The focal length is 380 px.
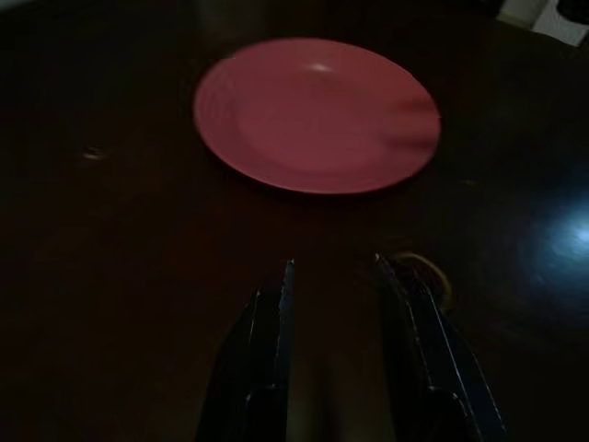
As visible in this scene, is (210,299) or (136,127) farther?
(136,127)

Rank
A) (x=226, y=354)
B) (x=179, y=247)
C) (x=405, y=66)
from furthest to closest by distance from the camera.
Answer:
(x=405, y=66)
(x=179, y=247)
(x=226, y=354)

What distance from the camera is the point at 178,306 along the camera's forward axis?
21.8 centimetres

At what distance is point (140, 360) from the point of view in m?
0.20

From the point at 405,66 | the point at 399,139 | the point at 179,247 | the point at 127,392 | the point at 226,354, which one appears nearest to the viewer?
the point at 226,354

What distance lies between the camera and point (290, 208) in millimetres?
269

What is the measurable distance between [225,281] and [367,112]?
202 millimetres

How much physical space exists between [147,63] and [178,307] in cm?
26.5

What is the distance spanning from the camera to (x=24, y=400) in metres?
0.18

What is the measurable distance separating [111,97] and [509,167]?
1.140 ft

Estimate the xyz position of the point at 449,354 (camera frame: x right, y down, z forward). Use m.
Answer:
(0.028, 0.025, 0.071)

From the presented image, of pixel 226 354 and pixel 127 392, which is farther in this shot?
pixel 127 392

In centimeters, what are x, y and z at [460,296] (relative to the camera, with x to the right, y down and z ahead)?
(10.1, 4.9, 23.5)

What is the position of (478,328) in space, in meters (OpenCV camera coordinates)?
(0.106, 0.065, 0.223)

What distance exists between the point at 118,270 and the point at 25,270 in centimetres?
5.4

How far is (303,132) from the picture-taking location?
320mm

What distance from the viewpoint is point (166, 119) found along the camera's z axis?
1.051 ft

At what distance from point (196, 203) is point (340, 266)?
4.28 inches

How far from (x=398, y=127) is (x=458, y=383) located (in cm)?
28.2

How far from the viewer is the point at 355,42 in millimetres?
425

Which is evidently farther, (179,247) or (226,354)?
(179,247)

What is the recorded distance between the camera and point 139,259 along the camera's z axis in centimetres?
23.5

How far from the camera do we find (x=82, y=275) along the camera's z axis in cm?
22.6
